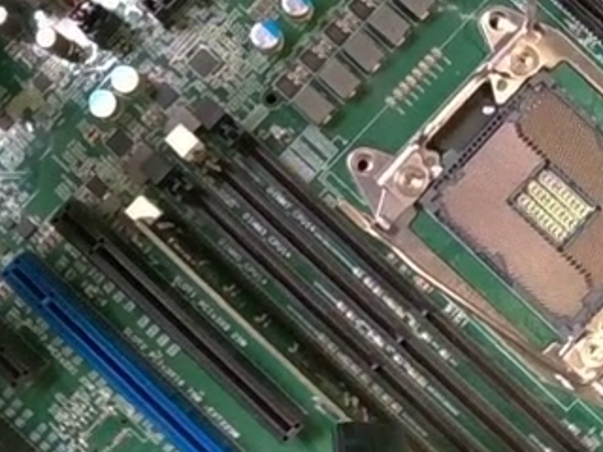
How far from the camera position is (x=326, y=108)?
8.08 inches

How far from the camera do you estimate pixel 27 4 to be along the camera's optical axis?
0.21 metres

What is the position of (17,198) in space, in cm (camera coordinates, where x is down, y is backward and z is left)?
(-0.8, -21.7, 8.2)

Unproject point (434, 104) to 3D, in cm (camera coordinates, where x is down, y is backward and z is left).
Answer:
(-3.5, -21.1, -3.8)

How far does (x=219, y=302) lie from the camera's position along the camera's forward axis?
0.702 feet

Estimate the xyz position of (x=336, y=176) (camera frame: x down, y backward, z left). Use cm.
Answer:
(-1.5, -21.3, -1.0)

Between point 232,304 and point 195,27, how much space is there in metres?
0.08

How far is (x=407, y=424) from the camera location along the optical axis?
21.3cm

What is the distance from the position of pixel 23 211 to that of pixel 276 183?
0.07m

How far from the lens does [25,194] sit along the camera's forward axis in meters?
0.22

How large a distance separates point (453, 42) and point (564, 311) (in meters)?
0.08

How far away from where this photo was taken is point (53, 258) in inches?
8.55

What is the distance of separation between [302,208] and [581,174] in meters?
0.08

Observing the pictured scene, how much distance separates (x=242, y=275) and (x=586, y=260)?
9.8cm

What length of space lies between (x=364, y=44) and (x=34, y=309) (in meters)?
0.12

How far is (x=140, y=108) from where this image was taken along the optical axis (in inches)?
8.43

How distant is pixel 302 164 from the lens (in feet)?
0.70

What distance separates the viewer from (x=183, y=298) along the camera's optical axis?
215 mm
